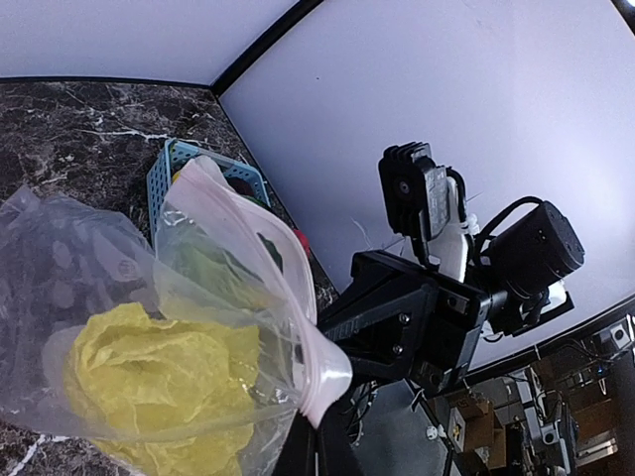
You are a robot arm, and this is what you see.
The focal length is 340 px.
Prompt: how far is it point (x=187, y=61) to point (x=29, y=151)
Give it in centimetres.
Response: 44.1

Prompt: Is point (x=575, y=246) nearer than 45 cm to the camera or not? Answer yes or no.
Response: Yes.

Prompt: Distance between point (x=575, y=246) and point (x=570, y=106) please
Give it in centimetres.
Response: 54.6

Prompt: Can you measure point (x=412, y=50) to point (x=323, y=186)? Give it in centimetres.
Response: 38.7

